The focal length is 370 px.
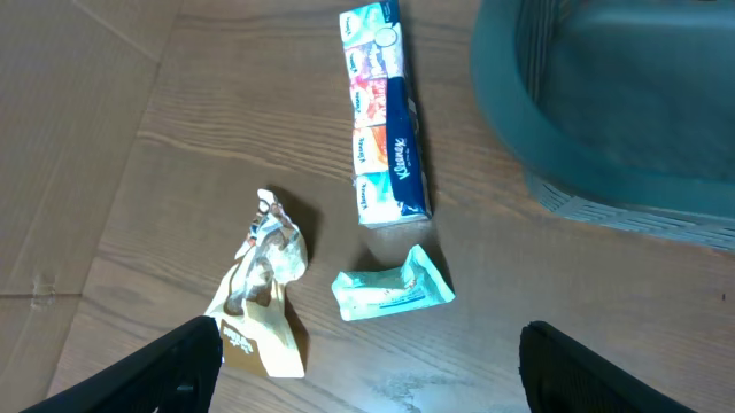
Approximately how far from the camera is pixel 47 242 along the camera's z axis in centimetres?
50.4

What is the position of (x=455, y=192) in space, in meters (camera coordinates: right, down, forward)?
(0.098, -0.017, 0.433)

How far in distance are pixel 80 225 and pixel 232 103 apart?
285 millimetres

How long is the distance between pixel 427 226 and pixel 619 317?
210mm

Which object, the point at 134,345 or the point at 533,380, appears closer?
the point at 533,380

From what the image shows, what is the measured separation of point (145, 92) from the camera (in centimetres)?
59.3

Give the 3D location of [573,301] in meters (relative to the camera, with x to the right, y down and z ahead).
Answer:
(0.207, 0.096, 0.378)

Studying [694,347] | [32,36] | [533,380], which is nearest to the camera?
[533,380]

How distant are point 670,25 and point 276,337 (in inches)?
20.72

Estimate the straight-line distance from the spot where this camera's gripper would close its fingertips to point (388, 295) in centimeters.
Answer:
29.1

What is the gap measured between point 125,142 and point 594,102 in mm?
644

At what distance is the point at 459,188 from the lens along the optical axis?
1.415 feet

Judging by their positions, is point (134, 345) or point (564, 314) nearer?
point (564, 314)

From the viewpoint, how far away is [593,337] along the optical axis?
36.7cm

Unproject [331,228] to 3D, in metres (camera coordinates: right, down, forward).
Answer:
(-0.049, 0.027, 0.467)

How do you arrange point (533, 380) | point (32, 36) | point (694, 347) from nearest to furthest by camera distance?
1. point (533, 380)
2. point (694, 347)
3. point (32, 36)

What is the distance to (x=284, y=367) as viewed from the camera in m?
0.430

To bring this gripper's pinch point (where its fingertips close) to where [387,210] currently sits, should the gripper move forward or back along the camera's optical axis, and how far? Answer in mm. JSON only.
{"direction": "forward", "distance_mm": 298}

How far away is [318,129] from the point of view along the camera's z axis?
19.67 inches

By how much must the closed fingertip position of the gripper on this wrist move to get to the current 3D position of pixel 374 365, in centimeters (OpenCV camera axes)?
(0.6, 14.6, 32.6)

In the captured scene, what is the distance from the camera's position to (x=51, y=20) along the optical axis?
46.4cm

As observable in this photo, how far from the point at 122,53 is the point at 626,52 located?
65.9cm

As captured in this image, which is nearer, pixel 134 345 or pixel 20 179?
pixel 20 179

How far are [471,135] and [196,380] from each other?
16.07 inches

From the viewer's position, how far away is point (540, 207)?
0.404 metres

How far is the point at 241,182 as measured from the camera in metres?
0.518

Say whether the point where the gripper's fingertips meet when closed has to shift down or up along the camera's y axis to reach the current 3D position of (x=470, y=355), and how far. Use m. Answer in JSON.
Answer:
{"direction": "down", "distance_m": 0.124}
